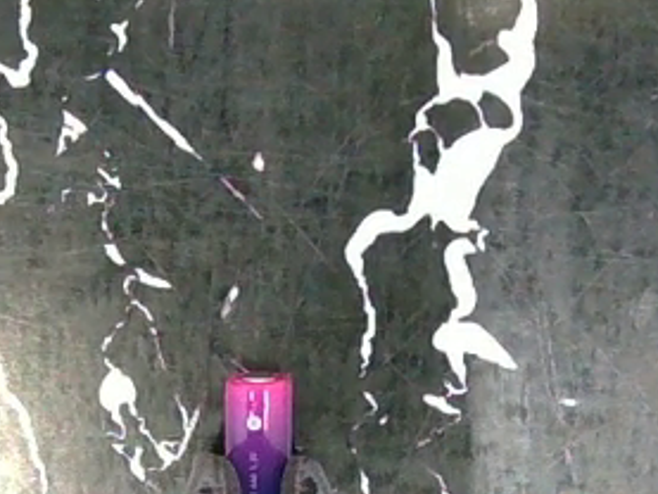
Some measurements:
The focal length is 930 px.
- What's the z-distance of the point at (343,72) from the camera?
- 14.7 cm
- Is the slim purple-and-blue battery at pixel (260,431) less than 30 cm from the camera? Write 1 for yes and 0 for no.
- 1
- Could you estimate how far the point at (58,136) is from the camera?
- 14.5 cm
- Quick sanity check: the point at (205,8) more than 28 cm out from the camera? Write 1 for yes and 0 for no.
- 0
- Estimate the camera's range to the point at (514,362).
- 15.1 cm
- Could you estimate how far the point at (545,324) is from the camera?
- 15.1 cm
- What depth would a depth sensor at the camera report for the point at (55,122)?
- 14.5 cm
